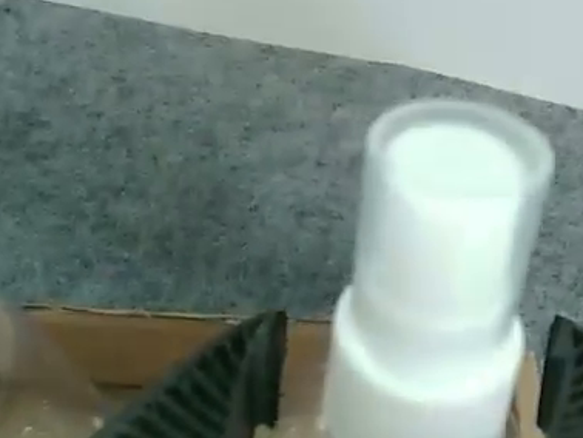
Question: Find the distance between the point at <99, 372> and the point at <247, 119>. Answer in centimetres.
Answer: 10.8cm

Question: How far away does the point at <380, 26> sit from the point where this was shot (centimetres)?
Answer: 25.1cm

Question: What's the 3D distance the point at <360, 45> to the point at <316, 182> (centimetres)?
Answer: 6.0cm

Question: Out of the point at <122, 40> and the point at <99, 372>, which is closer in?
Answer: the point at <99, 372>

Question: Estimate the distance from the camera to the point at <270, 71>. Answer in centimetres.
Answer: 26.8cm

